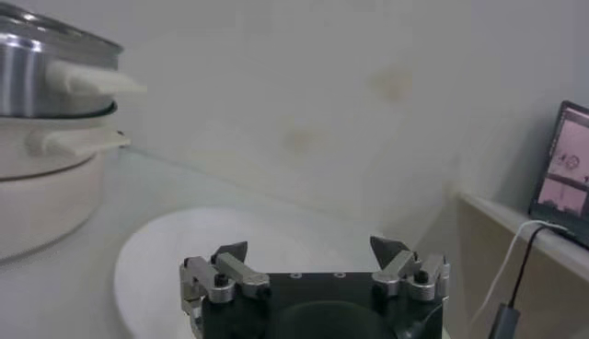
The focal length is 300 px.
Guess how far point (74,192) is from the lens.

I'd say 32.6 cm.

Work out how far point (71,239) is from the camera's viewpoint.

Approximately 35.0 cm.

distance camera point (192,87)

63.6 cm, roughly.

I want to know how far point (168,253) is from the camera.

It's roughly 36.7 cm from the lens.

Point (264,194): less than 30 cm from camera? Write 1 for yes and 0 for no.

0

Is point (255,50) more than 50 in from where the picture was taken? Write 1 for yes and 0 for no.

0

